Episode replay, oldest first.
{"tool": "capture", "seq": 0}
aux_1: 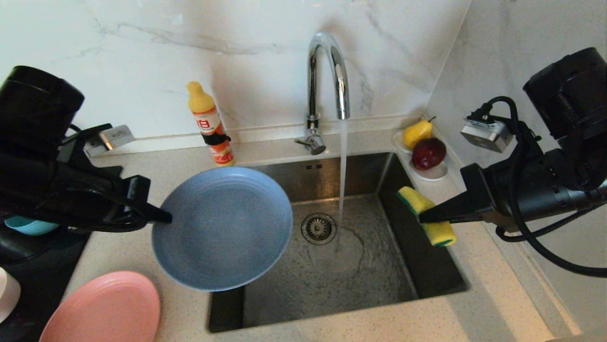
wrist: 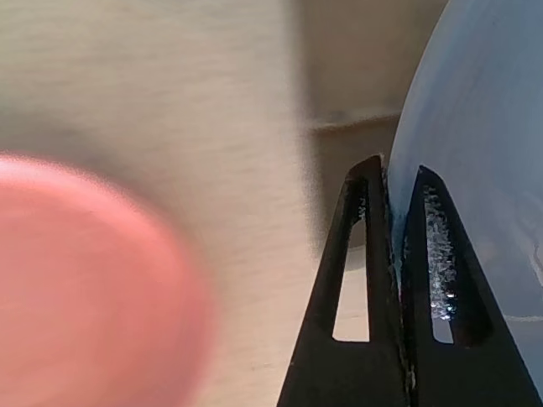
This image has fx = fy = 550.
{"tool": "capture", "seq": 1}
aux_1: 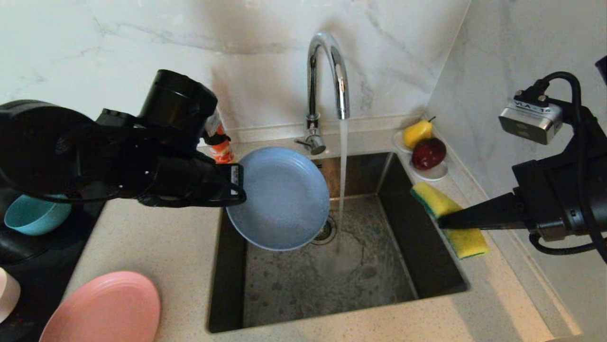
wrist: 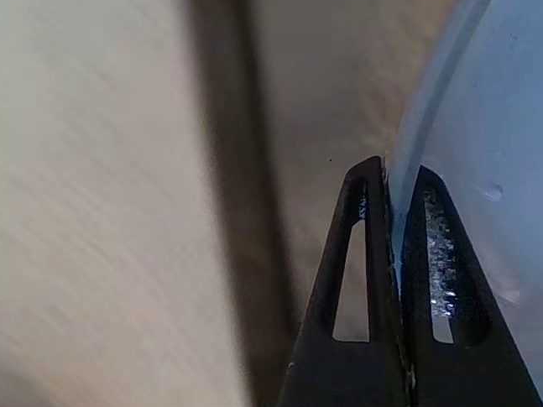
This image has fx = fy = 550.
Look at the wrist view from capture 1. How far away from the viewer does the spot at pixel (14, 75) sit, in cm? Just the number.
27.0
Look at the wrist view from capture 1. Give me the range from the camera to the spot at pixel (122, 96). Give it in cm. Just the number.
27.4
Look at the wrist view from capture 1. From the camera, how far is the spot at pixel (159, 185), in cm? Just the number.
28.3
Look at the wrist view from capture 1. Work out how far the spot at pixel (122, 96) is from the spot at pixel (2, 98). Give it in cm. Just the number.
5.4
